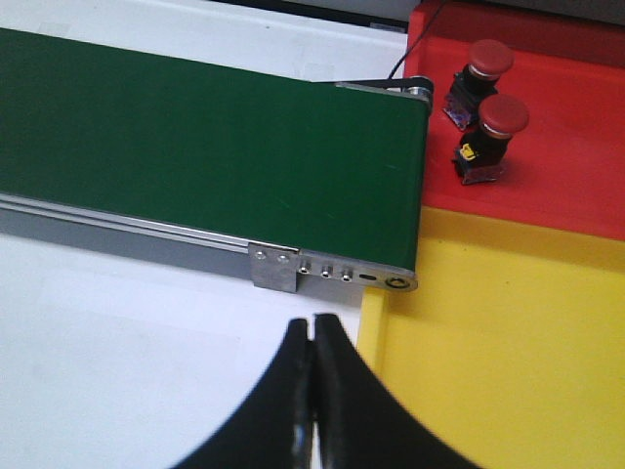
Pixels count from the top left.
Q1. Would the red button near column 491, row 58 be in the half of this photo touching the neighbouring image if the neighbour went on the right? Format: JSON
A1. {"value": "yes"}

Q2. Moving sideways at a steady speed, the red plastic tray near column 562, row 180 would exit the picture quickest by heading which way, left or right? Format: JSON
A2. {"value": "right"}

